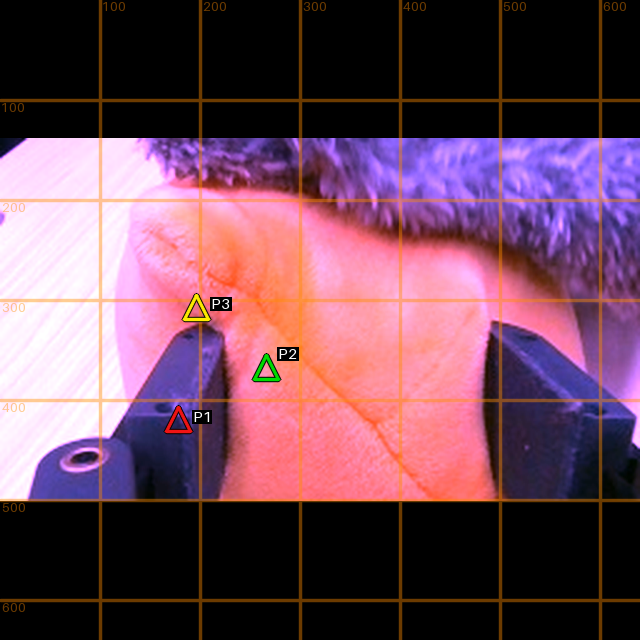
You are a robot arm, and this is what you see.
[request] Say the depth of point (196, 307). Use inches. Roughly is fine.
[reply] 3
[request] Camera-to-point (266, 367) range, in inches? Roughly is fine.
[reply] 3
